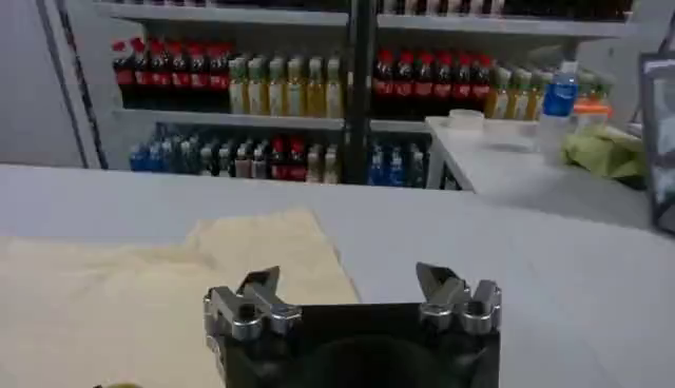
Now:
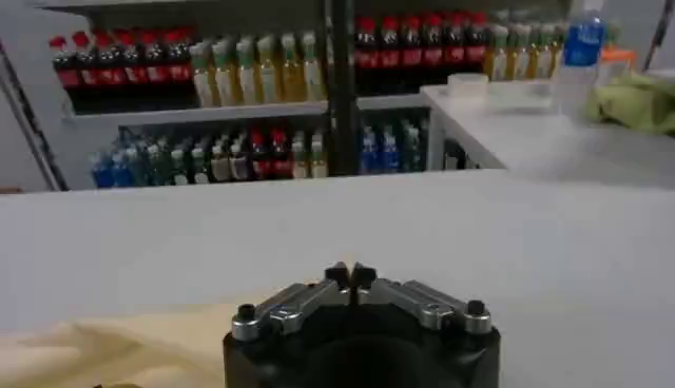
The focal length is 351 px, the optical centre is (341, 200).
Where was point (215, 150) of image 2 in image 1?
[240, 152]
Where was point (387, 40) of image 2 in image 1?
[402, 72]
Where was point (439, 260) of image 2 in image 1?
[404, 250]
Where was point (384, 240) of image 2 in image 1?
[368, 233]
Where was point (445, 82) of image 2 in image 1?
[447, 115]
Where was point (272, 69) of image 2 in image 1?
[298, 86]
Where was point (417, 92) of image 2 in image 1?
[423, 120]
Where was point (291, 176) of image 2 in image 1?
[304, 180]
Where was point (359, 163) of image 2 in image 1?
[367, 178]
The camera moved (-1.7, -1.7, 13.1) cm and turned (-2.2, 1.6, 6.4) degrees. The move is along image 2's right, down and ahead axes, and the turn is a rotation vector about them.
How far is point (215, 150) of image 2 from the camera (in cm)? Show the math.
Same point in image 1: (240, 152)
Lens distortion: small
With the camera's turn undone = (240, 152) rotated by (2.2, -1.6, -6.4) degrees = (223, 150)
Shift in x = 223 - 215 = 8 px, too small to triangulate
Depth: about 123.5 cm
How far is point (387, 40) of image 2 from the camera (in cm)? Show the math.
Same point in image 1: (402, 72)
Lens distortion: small
With the camera's turn undone = (402, 72) rotated by (2.2, -1.6, -6.4) degrees = (377, 52)
Shift in y = 52 - 40 = 12 px
Pixels from centre = 52 - 200 = -148 px
Depth = (focal length * move down - pixels from centre * move ahead) / shift = (351 * (-1.7) - (-148) * 13.1) / 12 = (-596.7 - (-1938.8)) / 12 = 1342.1 / 12 = 111.8 cm
